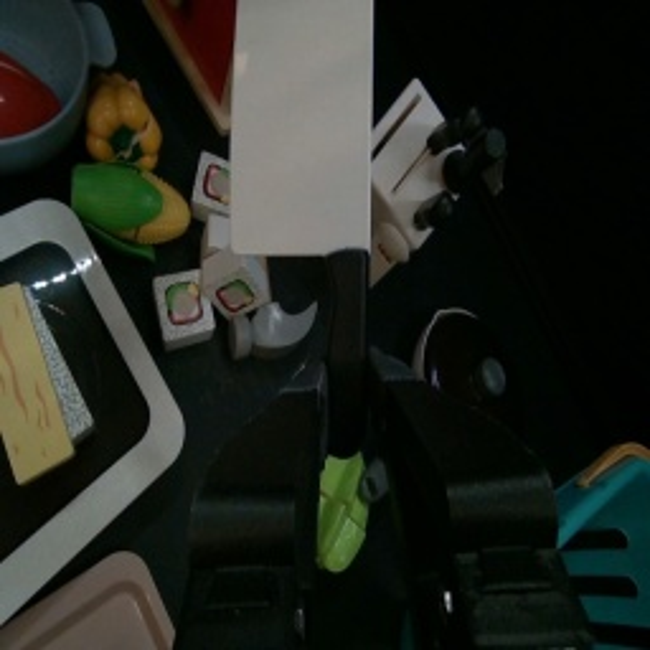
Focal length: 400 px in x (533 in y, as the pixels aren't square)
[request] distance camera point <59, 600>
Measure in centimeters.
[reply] 22.4 cm.
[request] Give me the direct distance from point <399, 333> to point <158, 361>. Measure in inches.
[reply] 9.1 in.
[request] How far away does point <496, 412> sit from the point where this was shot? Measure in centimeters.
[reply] 36.7 cm.
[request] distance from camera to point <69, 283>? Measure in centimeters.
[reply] 25.1 cm.
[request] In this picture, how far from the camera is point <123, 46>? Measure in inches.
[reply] 13.6 in.
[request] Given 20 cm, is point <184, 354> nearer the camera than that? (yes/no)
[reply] No.
